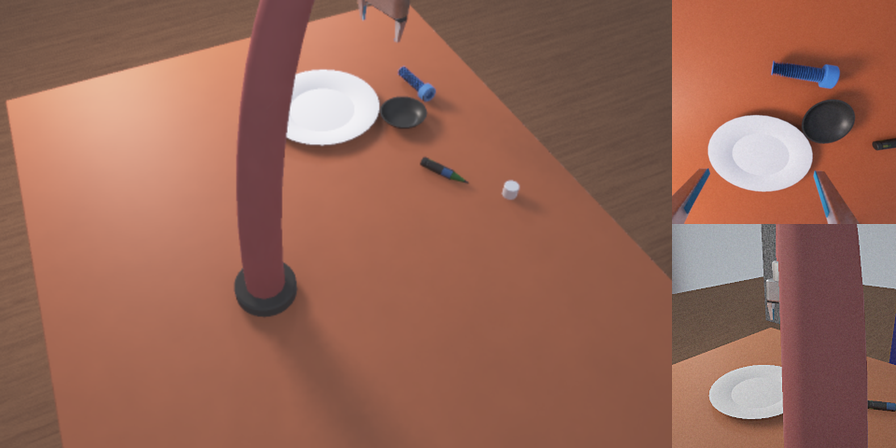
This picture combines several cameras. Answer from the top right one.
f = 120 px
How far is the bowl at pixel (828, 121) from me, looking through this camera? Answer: 229 millimeters
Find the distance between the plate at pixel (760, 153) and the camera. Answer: 256 millimeters
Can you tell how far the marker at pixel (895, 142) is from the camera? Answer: 245 millimeters
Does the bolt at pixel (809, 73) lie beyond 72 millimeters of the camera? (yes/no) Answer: Yes
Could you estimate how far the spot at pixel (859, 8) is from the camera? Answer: 161 millimeters
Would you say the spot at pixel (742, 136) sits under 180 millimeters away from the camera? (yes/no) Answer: No
